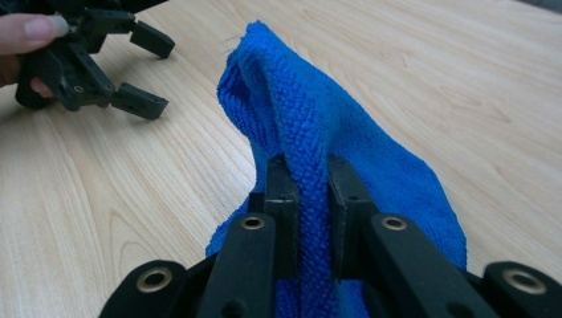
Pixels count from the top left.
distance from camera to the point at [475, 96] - 0.25 m
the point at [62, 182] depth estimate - 0.23 m
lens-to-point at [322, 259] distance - 0.08 m
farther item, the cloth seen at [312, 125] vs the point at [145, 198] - The point at [145, 198]
